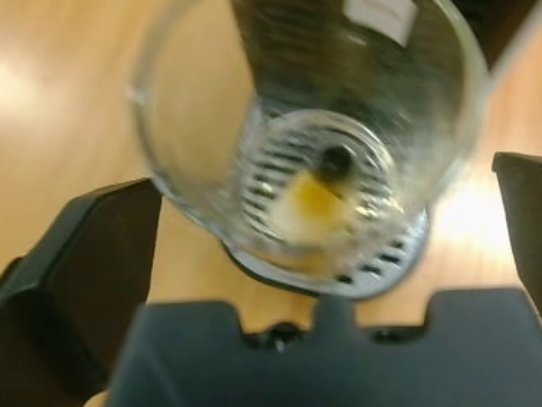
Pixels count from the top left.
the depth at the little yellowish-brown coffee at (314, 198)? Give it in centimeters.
approx. 16.2 centimeters

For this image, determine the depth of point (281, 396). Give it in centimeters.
approx. 4.7 centimeters

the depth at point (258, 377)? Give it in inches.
approx. 1.9 inches

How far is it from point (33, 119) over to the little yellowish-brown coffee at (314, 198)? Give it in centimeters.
approx. 14.8 centimeters

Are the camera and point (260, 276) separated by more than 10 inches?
nope

